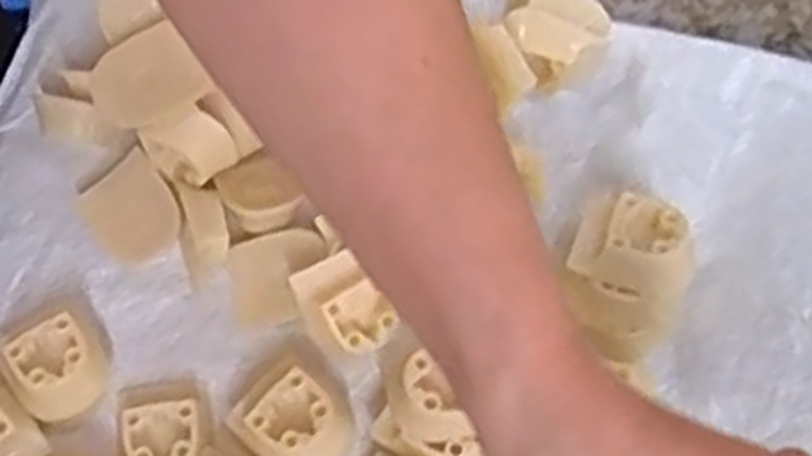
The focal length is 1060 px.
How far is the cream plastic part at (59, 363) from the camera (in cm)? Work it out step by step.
Edge pixels: (29, 320), (79, 416)
Actual size ≈ 4.5 cm
Size in pixels = √((79 − 29)² + (416 − 320)²) = 108 px
Distance = focal length × actual size ÷ size in pixels = 1060 × 4.5 ÷ 108 = 44.2 cm
